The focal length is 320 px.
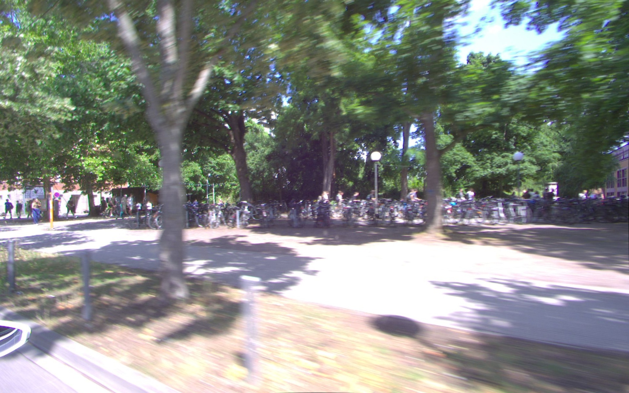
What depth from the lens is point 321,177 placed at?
31.7 meters

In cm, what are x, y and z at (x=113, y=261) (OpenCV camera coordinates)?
(-474, 133, 755)

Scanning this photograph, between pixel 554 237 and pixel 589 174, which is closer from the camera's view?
pixel 554 237

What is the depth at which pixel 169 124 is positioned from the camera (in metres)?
4.12

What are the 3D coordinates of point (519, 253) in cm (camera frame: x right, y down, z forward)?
(468, 111, 736)

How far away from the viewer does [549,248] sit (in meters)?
7.75

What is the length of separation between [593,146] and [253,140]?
24.4m

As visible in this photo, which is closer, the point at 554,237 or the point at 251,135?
the point at 554,237

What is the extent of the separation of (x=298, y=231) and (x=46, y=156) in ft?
75.4

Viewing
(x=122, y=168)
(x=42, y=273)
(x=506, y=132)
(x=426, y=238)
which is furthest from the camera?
(x=506, y=132)

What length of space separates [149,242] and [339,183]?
31.1 metres

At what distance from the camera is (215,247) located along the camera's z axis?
9.29m

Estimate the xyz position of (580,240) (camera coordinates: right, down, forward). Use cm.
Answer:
(752, 104, 912)

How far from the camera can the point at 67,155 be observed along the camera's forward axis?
28.0 metres

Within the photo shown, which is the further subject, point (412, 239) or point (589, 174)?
point (589, 174)

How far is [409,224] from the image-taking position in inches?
580

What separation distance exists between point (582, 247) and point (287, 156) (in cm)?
2271

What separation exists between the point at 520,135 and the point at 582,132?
16.7m

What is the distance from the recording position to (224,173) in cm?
3544

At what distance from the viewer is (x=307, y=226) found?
1462 cm

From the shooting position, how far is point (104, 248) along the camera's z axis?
938cm

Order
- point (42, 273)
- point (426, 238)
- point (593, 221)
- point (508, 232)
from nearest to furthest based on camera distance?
point (42, 273), point (426, 238), point (508, 232), point (593, 221)

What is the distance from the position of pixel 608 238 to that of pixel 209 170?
3236cm
